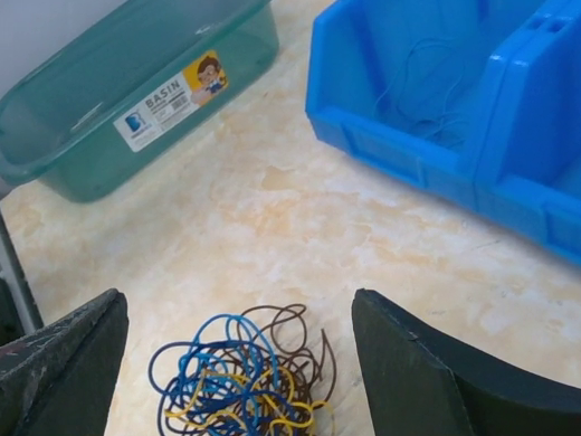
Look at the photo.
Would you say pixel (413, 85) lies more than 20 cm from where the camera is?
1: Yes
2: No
1
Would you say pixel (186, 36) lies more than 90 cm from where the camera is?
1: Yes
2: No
2
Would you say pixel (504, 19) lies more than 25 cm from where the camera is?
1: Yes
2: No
1
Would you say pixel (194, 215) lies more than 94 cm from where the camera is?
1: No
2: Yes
1
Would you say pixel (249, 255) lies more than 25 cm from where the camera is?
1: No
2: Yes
2
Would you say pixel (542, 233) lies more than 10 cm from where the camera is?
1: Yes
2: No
1
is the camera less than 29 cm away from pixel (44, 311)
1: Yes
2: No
2
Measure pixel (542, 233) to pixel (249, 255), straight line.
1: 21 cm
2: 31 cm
1
